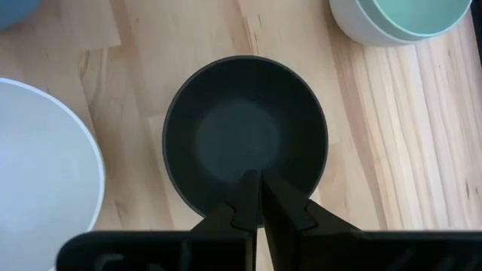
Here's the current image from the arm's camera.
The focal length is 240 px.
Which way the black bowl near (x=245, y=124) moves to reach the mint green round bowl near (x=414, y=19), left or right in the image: right.
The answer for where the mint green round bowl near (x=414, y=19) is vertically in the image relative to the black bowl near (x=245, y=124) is up.
